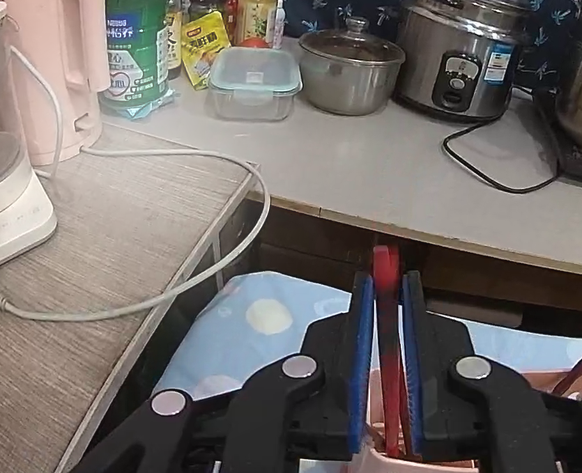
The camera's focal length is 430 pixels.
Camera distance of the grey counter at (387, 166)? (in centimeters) 60.1
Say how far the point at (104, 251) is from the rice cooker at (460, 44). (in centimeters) 61.2
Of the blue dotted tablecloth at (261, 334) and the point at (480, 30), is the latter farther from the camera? yes
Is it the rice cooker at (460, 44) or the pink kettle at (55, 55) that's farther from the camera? rice cooker
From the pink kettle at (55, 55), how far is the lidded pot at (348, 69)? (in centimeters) 45.3
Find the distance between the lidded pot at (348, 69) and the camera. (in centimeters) 65.6
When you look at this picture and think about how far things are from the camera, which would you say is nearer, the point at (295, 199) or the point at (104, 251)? point at (104, 251)
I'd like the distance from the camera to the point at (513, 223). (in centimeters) 51.7
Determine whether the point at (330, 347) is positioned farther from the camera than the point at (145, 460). yes
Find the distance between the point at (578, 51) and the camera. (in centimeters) 55.0
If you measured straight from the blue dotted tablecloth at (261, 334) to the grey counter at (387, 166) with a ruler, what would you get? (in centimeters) 31.5
